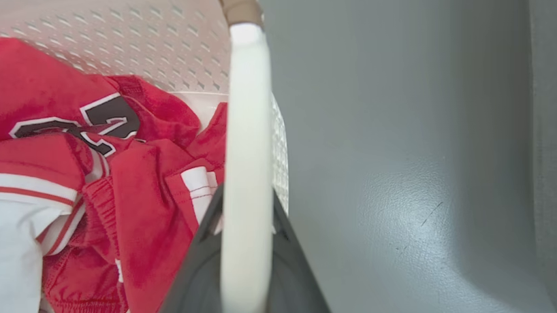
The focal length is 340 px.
> Distance from camera to the surface at (407, 133): does it exceed 50 cm? (Y/N)
N.
> distance camera the surface at (201, 80)
(in centimeters) Round it. Leave out the unit.
21
> Which object lies further away from the lens, the surface at (4, 103) or the surface at (504, 239)?
surface at (504, 239)
> Farther one, the surface at (197, 192) or the surface at (400, 59)?
surface at (400, 59)
> Can you estimate how far the surface at (130, 107) is from the surface at (400, 59) in centimeters? Round it. Leave out the unit.
19
> What's the camera's distance to the surface at (130, 107) in centimeters? Round it. Leave out the unit.
22
> how far apart the surface at (504, 239) and the surface at (4, 103)
(in centimeters) Round it. Leave out the unit.
31
